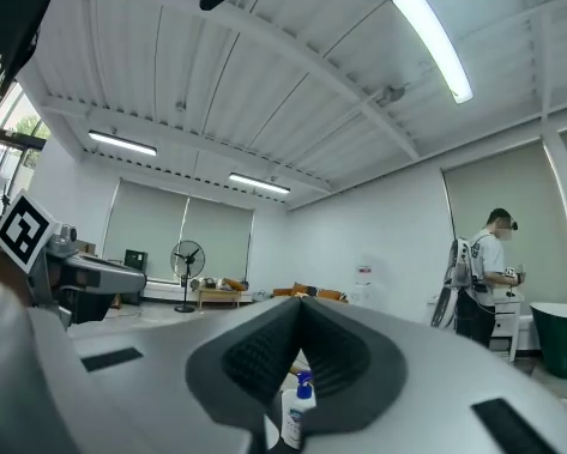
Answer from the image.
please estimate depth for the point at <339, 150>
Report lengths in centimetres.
roughly 253.3 centimetres
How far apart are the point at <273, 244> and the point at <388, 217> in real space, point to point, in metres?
roughly 3.100 metres
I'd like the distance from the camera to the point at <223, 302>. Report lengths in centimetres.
roughly 401.1 centimetres
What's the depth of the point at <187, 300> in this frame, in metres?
roughly 3.632 metres
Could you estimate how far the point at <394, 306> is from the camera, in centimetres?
roughly 230.8 centimetres
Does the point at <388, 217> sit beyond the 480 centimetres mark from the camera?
no
